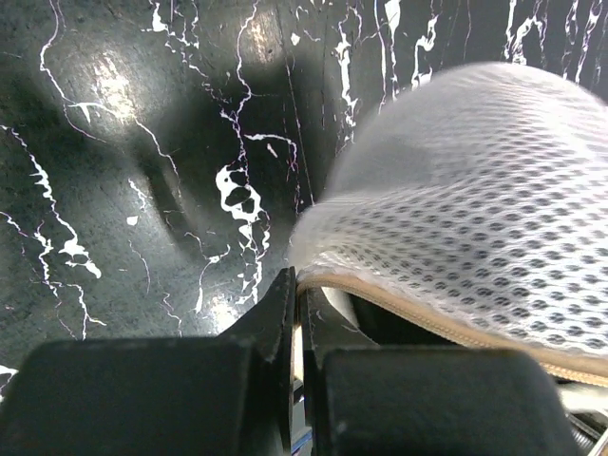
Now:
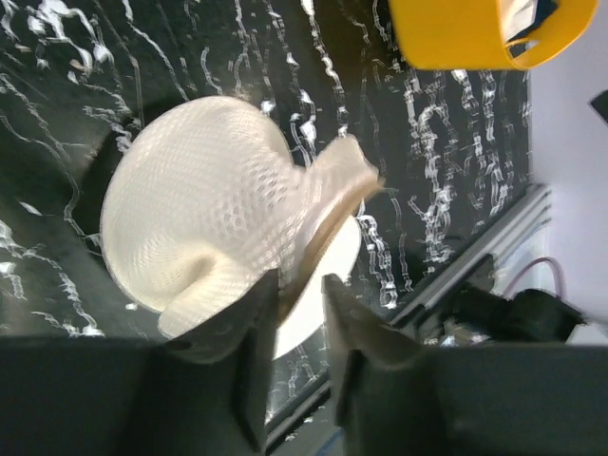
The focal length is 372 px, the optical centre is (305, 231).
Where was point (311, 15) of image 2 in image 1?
out of view
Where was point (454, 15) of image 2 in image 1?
out of view
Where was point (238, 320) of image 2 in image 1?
on the gripper
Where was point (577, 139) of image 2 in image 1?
out of view
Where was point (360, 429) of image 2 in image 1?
on the gripper
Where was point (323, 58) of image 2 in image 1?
out of view
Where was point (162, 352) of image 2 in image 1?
on the gripper
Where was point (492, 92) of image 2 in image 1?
[598, 17]
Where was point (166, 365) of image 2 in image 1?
on the gripper
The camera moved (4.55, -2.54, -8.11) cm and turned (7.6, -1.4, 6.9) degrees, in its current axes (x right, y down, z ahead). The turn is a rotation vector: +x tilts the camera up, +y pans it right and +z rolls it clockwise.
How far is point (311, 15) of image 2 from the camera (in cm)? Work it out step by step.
In image 1: out of view, so can't triangulate
Depth ≈ 31.8 cm
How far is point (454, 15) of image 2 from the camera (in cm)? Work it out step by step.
In image 1: out of view, so can't triangulate
Depth ≈ 30.7 cm
